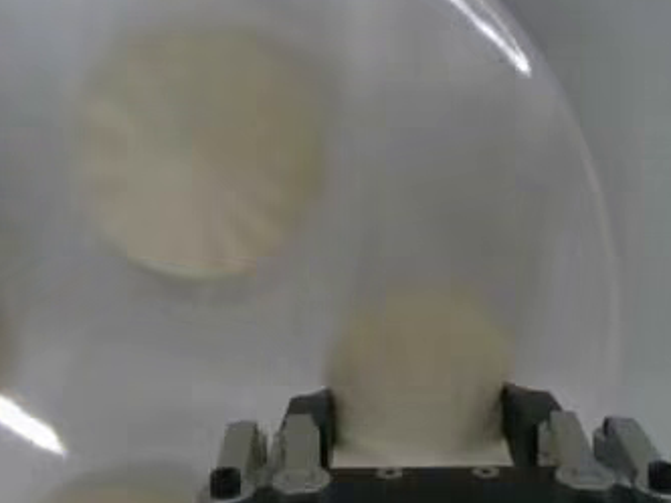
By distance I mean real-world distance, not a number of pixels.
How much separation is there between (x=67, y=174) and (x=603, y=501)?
0.188 m

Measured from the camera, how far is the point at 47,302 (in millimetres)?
228

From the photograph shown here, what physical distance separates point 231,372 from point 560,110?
0.505 feet

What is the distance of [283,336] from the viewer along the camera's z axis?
0.240 metres

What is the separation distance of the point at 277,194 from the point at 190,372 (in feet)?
0.226

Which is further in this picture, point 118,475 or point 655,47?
point 655,47

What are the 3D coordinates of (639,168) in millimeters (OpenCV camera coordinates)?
(124, -34, 262)

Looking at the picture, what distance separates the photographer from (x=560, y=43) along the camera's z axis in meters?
0.254

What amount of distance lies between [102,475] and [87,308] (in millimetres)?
58

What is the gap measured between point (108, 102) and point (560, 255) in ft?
0.558

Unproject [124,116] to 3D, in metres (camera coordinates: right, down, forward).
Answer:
(-0.070, -0.045, 0.227)

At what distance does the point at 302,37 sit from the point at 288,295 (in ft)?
0.295

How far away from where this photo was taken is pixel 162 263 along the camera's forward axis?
0.765ft

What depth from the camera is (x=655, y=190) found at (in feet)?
0.865

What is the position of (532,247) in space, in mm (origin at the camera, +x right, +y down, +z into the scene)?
(75, -2, 247)

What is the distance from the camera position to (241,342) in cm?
23.9

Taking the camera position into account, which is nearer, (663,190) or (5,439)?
(5,439)

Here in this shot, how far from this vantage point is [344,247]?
24.1cm

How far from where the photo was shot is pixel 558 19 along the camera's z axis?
0.832 feet

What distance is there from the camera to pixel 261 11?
22.7 cm
